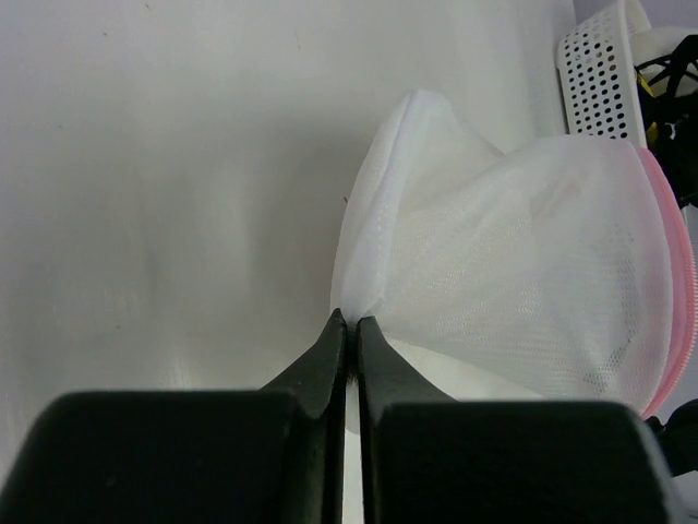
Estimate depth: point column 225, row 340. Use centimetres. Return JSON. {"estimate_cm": 19.6}
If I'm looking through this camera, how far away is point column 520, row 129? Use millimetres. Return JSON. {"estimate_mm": 458}
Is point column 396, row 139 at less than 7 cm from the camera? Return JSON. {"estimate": false}
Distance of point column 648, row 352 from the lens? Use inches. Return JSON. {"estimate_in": 7.6}
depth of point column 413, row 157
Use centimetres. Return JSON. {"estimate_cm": 18.7}
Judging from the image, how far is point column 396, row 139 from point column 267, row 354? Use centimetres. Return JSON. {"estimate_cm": 11.8}
